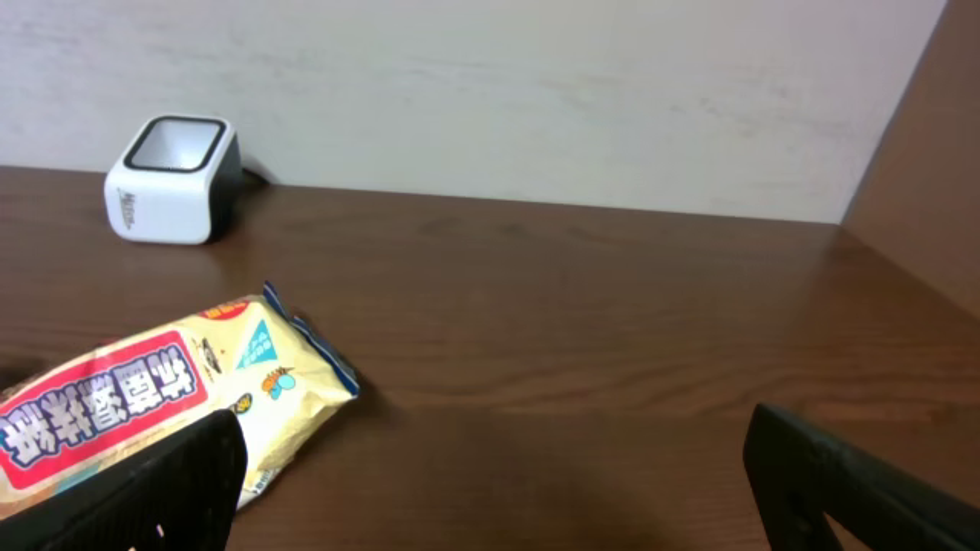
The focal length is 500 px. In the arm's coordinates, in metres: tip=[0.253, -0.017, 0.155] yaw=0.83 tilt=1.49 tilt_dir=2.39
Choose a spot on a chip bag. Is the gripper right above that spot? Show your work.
Chip bag: at (236, 358)
Where the gripper would land: below the picture
Gap right in the picture ≈ -0.127 m
Gap up in the picture ≈ 0.144 m
Picture right, in the arm's axes = (cos(yaw), sin(yaw)) = (cos(0.83), sin(0.83)) = (0.675, 0.738)
Picture up, in the arm's axes = (-sin(yaw), cos(yaw)) = (-0.738, 0.675)
Move = gap right × picture right + gap up × picture up = -0.127 × (0.675, 0.738) + 0.144 × (-0.738, 0.675) = (-0.192, 0.003) m
New position = tip + move = (0.253, -0.017) + (-0.192, 0.003) = (0.061, -0.014) m
Length of the move = √((-0.192)² + 0.003²) = 0.192 m
Lined up (within 0.02 m)? 0.192 ≥ 0.02, so no
